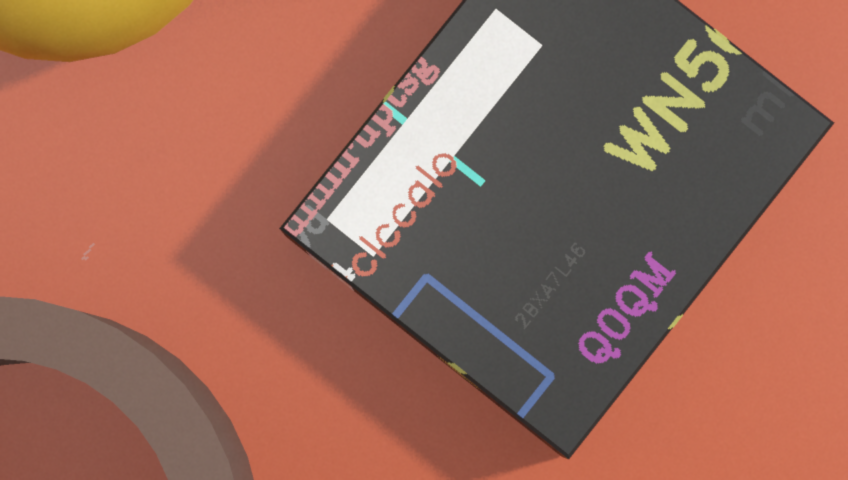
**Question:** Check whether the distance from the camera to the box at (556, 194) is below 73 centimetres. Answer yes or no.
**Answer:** yes

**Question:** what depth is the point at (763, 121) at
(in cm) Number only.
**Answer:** 47.9

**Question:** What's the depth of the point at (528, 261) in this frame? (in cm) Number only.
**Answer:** 47.7

